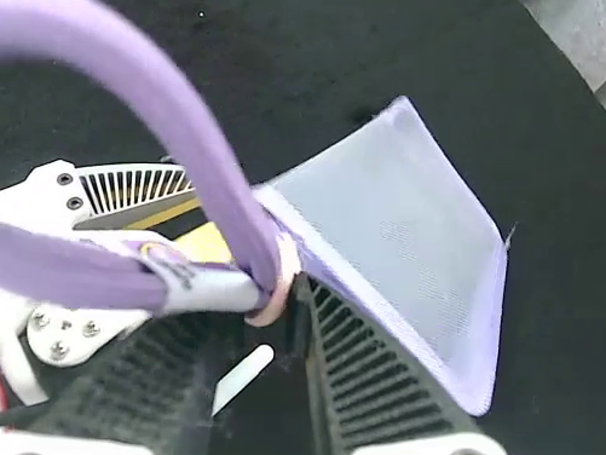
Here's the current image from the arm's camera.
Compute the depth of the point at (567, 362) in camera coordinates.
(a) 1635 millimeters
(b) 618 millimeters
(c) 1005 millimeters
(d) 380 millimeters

d

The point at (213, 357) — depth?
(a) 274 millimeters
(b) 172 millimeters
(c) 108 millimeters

c

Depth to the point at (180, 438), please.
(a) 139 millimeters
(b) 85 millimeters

b

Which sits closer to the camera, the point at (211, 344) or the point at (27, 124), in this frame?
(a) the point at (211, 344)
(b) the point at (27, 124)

a

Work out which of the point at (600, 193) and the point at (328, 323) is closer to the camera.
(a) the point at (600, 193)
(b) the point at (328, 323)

b

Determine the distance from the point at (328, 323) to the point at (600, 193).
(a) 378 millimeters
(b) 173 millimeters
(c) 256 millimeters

a

